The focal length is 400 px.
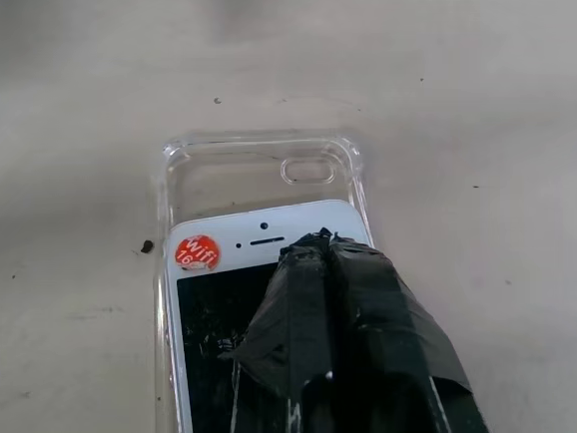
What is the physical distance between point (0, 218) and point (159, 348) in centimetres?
5.7

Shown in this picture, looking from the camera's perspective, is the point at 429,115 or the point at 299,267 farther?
the point at 429,115

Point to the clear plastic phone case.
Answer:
[260, 164]

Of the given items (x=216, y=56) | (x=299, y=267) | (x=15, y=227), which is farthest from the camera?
(x=216, y=56)

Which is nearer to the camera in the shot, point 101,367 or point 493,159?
point 101,367

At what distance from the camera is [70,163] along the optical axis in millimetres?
113

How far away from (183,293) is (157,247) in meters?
0.02

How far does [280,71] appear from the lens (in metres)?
0.13

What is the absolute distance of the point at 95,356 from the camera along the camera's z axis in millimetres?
99

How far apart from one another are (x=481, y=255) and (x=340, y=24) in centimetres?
9.2

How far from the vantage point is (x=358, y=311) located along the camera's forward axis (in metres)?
0.06

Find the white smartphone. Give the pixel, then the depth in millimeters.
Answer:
(270, 234), 104 millimeters

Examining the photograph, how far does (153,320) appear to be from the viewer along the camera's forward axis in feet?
0.34

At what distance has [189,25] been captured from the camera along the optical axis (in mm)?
132

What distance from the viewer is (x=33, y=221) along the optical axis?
0.11 metres

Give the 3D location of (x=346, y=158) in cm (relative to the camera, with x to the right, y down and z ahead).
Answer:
(1.8, -1.8, 12.4)

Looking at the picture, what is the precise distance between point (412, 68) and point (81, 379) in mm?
139

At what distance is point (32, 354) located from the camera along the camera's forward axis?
9.7cm

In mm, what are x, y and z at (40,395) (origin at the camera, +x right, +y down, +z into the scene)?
(-61, 44, 94)
